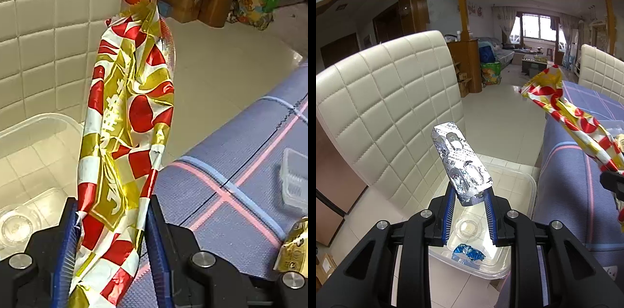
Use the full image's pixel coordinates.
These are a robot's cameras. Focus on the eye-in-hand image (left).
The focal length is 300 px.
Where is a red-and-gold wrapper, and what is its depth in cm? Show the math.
Pixel: (126, 139)
Edges: (79, 159), (157, 175)
Size in the image = sqrt((157 - 79)^2 + (175 - 159)^2) = 80 px
Actual size: about 3.3 cm
Depth = focal length * actual size / size in the image = 300 * 3.3 / 80 = 12.4 cm
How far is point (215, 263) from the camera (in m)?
0.07
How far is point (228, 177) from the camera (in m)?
0.23
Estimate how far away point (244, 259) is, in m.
0.18
